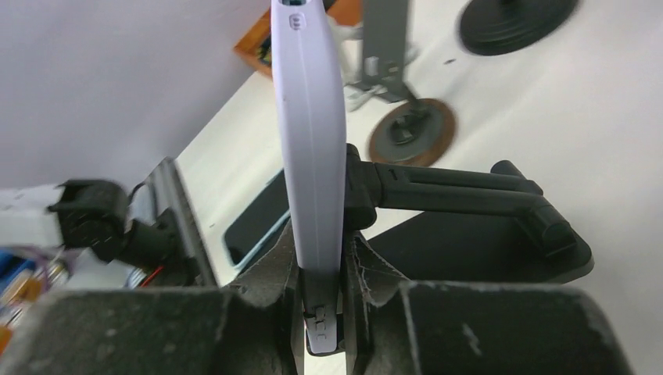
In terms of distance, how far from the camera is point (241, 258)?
37.3 cm

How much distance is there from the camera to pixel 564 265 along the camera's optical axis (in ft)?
0.502

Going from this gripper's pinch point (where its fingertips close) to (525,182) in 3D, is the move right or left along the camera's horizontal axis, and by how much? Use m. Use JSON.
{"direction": "right", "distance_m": 0.096}

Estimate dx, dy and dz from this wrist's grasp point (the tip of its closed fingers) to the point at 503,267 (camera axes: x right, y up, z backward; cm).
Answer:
(8.5, -2.1, -1.2)

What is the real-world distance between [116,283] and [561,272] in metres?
0.629

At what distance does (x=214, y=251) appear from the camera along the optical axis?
1.421ft

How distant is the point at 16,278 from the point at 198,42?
64.3cm

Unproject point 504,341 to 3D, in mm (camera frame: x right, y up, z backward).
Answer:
(16, -14, -31)

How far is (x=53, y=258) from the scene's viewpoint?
2.450 feet

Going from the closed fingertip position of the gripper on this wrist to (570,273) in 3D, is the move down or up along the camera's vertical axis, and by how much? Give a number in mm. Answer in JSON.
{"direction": "down", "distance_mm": 22}

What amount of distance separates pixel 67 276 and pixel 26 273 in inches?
4.78

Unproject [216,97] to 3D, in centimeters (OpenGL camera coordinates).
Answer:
(-24.8, 20.0, -73.7)

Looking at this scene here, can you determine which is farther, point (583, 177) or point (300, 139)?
point (583, 177)

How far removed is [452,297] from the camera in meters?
0.034

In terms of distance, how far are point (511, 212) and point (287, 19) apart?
12.9cm

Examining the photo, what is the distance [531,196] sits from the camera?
6.06 inches

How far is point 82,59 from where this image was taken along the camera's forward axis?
599 millimetres

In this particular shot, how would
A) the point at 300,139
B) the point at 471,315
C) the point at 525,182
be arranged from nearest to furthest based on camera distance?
1. the point at 471,315
2. the point at 300,139
3. the point at 525,182

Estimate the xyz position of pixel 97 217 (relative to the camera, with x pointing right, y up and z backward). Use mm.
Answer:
(-271, -34, -391)

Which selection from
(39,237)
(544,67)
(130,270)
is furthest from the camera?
(130,270)

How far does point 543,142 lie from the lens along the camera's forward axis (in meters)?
0.253

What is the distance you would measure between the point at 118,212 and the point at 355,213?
39.1cm

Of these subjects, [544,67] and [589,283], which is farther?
[544,67]

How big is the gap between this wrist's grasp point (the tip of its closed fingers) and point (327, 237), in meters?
0.061

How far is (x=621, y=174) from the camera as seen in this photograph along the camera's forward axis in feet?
0.696

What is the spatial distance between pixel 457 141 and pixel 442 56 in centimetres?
12.9

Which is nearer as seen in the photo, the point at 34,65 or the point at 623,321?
the point at 623,321
